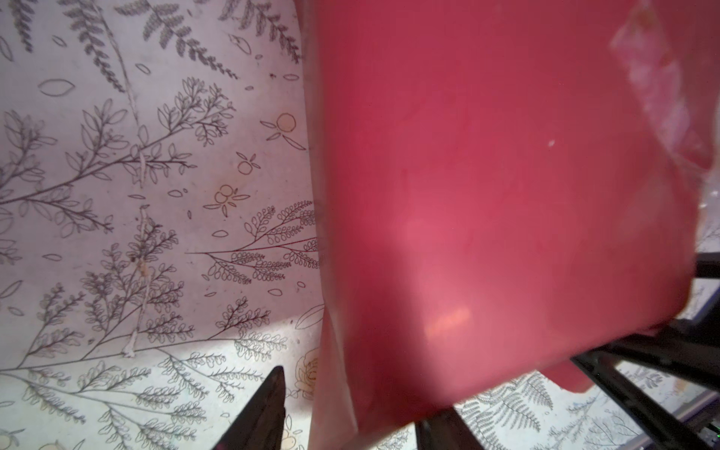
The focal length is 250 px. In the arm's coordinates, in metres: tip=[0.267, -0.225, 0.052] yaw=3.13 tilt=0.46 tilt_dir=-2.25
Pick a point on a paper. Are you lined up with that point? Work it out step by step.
Paper: at (158, 244)
Spot straight below the gripper: (322, 327)
Offset right in the picture ≈ -0.072 m
Offset up in the picture ≈ 0.045 m
Picture right, in the arm's axes = (cos(yaw), sin(yaw)) = (cos(3.13), sin(3.13)) = (-1.000, 0.012)
Picture up, in the arm's axes = (-sin(yaw), cos(yaw)) = (-0.012, -1.000)
Move = offset right × picture right + offset up × picture up = -0.072 × (-1.000, 0.012) + 0.045 × (-0.012, -1.000) = (0.071, -0.046) m
New position = tip + move = (0.267, -0.225) + (0.071, -0.046) = (0.338, -0.271) m
Length of the move = √(0.071² + (-0.046)²) = 0.085 m
Lined up (within 0.02 m)? 0.085 ≥ 0.02, so no
